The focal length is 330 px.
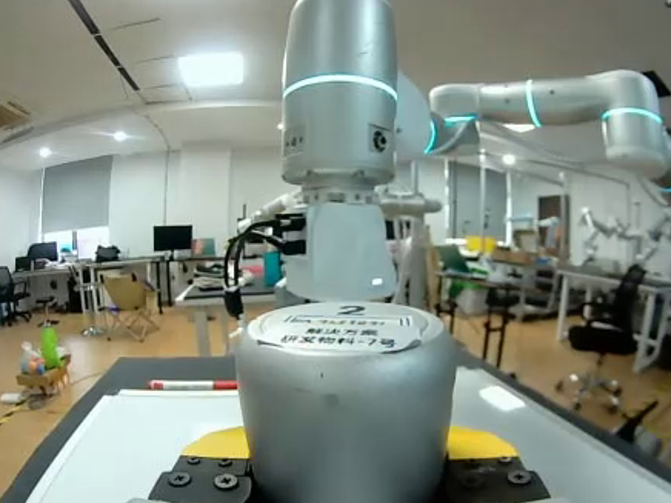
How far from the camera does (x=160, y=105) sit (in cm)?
313.8

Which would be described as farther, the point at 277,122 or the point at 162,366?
the point at 277,122

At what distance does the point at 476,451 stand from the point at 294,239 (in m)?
0.19

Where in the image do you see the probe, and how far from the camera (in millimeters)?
(345, 419), 56 millimeters

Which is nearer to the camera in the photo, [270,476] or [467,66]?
[270,476]

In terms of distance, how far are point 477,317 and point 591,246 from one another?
1.57 metres

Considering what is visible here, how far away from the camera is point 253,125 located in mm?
4117

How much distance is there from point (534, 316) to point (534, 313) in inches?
5.38

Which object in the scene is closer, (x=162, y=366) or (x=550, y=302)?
(x=162, y=366)

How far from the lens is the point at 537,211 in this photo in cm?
463.7

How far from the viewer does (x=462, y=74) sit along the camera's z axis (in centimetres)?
271.0

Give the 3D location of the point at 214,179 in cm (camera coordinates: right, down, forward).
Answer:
(-184.2, -113.5, 468.0)

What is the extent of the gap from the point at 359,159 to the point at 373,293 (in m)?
0.10

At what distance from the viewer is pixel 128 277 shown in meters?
2.75

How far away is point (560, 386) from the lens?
176.3 cm

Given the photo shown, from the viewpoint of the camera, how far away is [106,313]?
3466 mm

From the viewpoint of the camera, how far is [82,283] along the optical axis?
3.37 m

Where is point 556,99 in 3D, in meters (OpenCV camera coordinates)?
(0.392, -0.295, 0.449)
